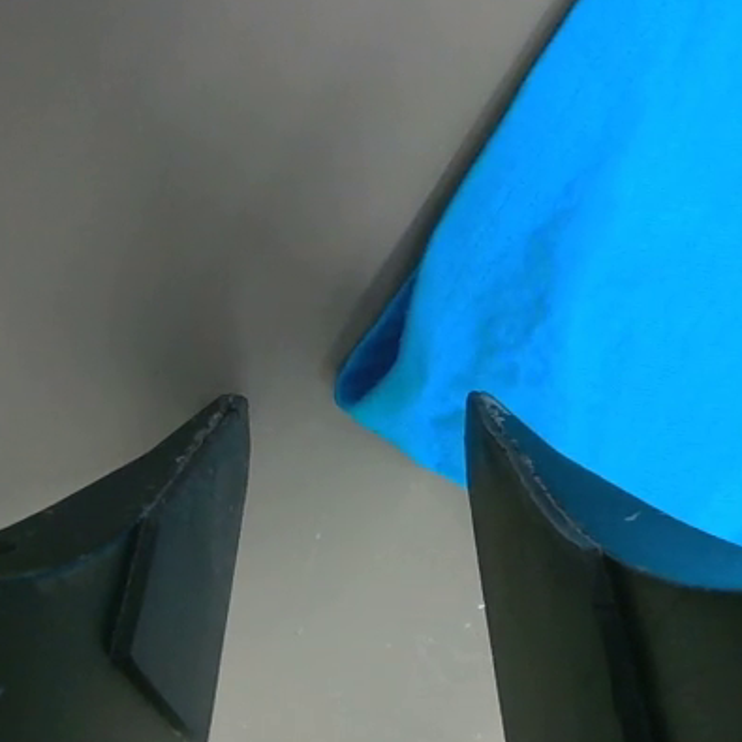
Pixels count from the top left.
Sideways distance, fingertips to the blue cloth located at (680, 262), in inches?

3.5 in right

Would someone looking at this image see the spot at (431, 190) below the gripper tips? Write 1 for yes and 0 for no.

0

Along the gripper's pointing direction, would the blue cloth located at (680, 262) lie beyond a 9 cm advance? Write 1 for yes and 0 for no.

0

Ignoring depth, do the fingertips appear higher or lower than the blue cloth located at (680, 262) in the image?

lower

